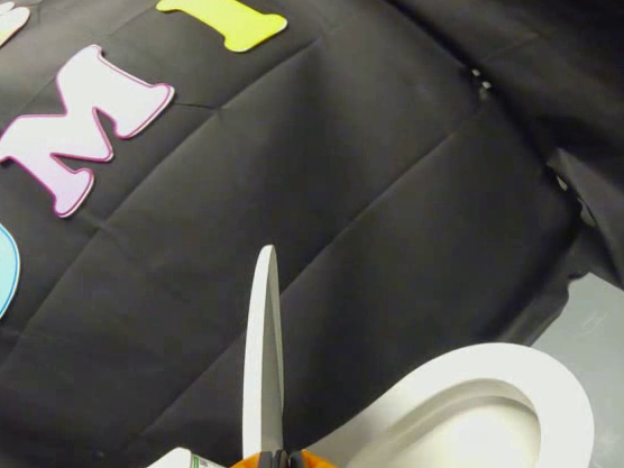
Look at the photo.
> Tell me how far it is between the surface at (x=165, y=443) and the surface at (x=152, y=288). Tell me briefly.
About 16.0in.
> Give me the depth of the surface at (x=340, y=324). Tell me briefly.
About 28.2in from the camera.
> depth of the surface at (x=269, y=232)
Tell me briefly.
I'd say 27.4in.
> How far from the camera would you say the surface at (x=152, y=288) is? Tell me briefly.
I'd say 25.6in.
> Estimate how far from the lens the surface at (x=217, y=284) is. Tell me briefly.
About 26.5in.
